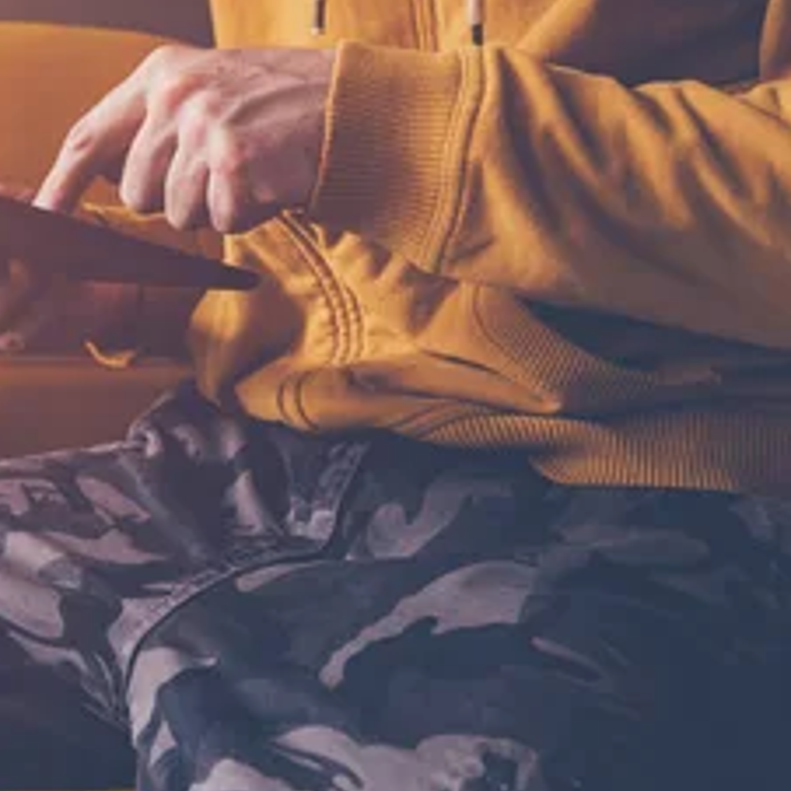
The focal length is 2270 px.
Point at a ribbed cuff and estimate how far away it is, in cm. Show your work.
Location: (393, 145)
Endpoints: (386, 246), (407, 50)
Size in pixels = √((407 − 386)² + (246 − 50)²) = 197 px
Physical size ≈ 7.5 cm
Distance = focal length × physical size / size in pixels = 2270 × 7.5 / 197 = 86.4 cm
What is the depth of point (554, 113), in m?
0.860
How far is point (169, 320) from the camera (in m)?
1.175
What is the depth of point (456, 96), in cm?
85.8
